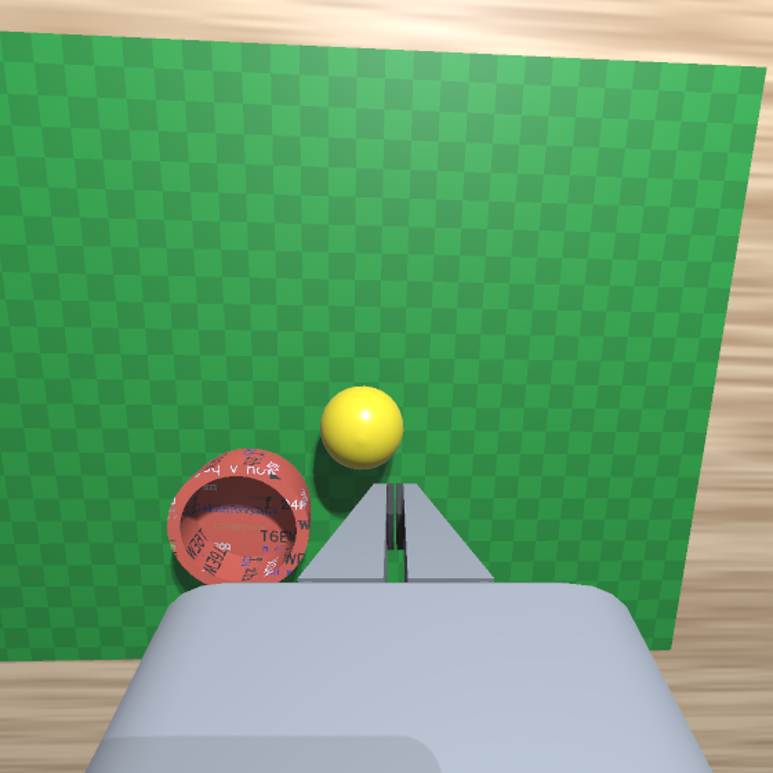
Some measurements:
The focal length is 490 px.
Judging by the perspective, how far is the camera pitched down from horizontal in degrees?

78

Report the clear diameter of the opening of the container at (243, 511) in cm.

4.2

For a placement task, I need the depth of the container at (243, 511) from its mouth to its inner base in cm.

1.6

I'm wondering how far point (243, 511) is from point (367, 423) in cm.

6.9

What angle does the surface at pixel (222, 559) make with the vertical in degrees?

4

